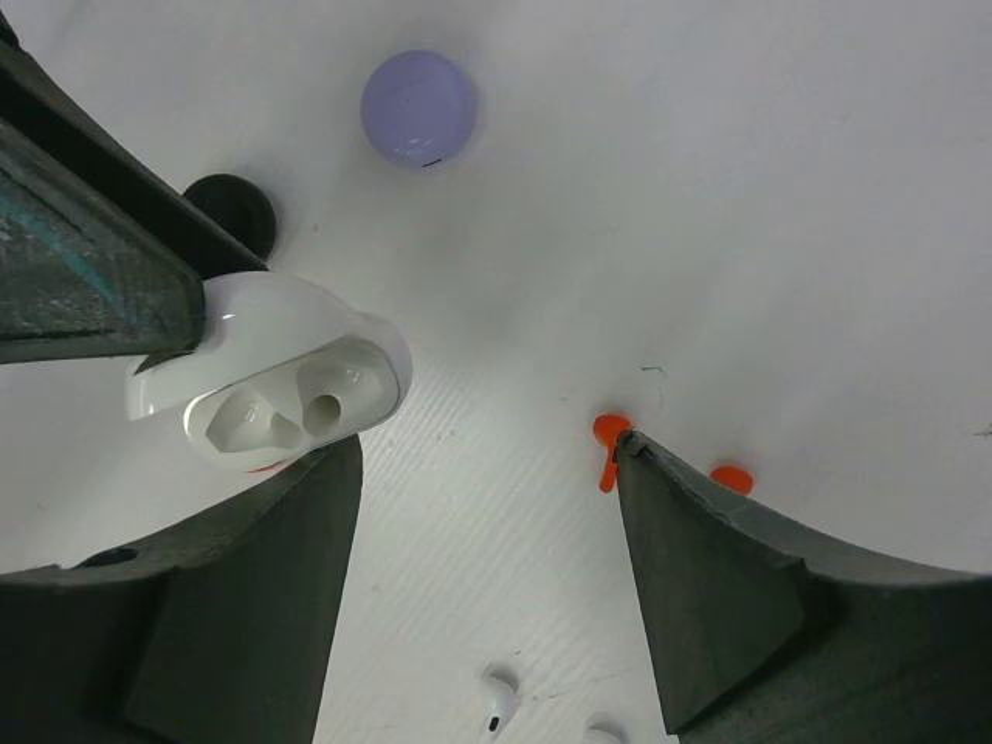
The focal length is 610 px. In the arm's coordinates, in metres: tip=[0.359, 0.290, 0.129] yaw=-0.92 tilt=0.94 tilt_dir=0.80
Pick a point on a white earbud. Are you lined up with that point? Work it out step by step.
White earbud: pixel (498, 681)
Going straight down, the gripper lands at: (544, 421)
Gap right in the picture ≈ -0.022 m
Gap up in the picture ≈ -0.114 m
Picture right, in the arm's axes = (cos(yaw), sin(yaw)) = (cos(-0.92), sin(-0.92)) = (0.606, -0.796)
Picture up, in the arm's axes = (-sin(yaw), cos(yaw)) = (0.796, 0.606)
Move = gap right · picture right + gap up · picture up = -0.022 · (0.606, -0.796) + (-0.114) · (0.796, 0.606) = (-0.104, -0.052) m
Target = tip + move = (0.359, 0.290) + (-0.104, -0.052) = (0.255, 0.238) m
Distance to move = √((-0.104)² + (-0.052)²) = 0.116 m
Lined up (within 0.02 m)? 0.116 ≥ 0.02, so no
